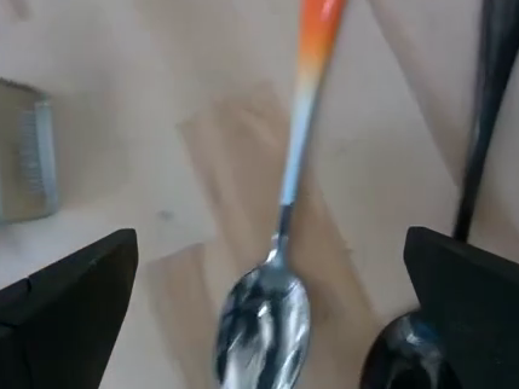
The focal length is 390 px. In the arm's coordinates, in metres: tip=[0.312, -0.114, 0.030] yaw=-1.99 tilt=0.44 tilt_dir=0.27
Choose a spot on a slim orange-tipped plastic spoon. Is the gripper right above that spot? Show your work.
Slim orange-tipped plastic spoon: pixel (265, 314)
Where the gripper would land: (294, 223)
Gap right in the picture ≈ -0.009 m
Gap up in the picture ≈ -0.034 m
Picture right, in the arm's axes = (cos(yaw), sin(yaw)) = (cos(-1.99), sin(-1.99)) = (-0.407, -0.913)
Picture up, in the arm's axes = (-sin(yaw), cos(yaw)) = (0.913, -0.407)
Move = gap right × picture right + gap up × picture up = -0.009 × (-0.407, -0.913) + (-0.034) × (0.913, -0.407) = (-0.027, 0.022) m
Target = tip + move = (0.312, -0.114) + (-0.027, 0.022) = (0.285, -0.092) m
Length of the move = √((-0.027)² + 0.022²) = 0.035 m
Lined up (within 0.02 m)? 0.035 ≥ 0.02, so no
